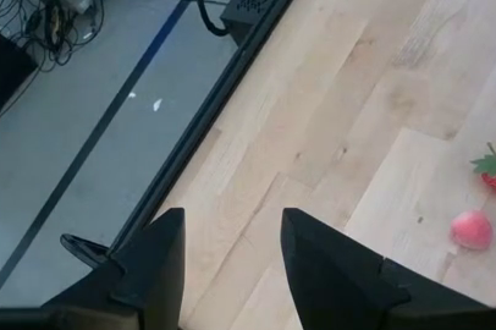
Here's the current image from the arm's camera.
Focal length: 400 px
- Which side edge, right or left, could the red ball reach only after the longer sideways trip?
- left
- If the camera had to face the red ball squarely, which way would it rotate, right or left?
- right
